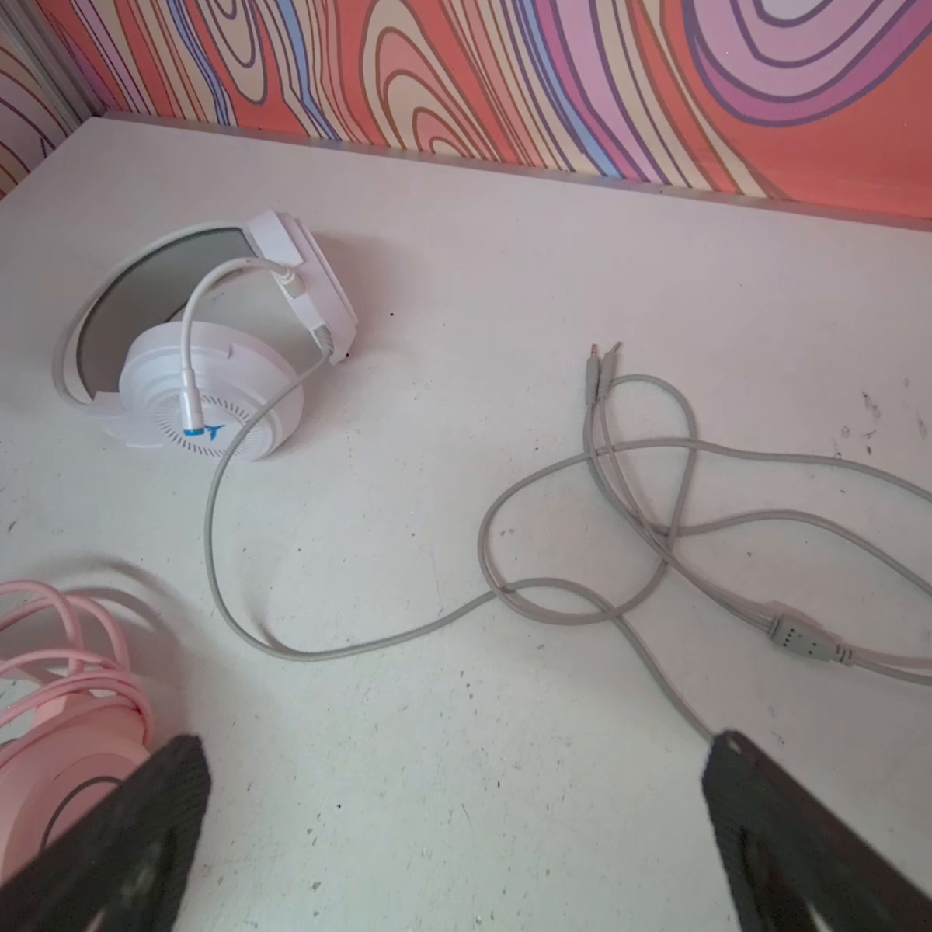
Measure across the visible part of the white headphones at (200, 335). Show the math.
Real size: about 16.7 cm
Endpoints: (95, 417), (317, 245)
Apparent size = sqrt((317 - 95)^2 + (417 - 245)^2) = 281 px
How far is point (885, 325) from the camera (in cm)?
33.7
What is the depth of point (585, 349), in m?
0.361
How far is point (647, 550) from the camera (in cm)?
29.1
